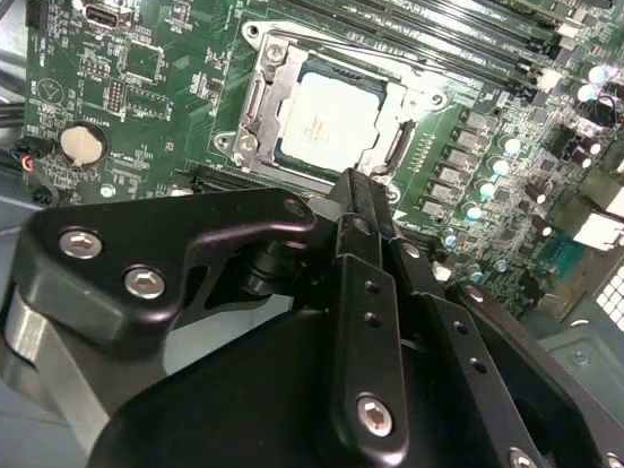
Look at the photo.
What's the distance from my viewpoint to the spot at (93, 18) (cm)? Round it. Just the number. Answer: 19
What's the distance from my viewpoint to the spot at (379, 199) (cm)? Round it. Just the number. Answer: 15
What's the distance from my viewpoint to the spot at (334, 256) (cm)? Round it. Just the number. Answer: 11
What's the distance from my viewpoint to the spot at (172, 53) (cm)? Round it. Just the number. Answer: 21
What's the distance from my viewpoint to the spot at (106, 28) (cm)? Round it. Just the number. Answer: 20
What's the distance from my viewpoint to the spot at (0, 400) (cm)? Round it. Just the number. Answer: 15
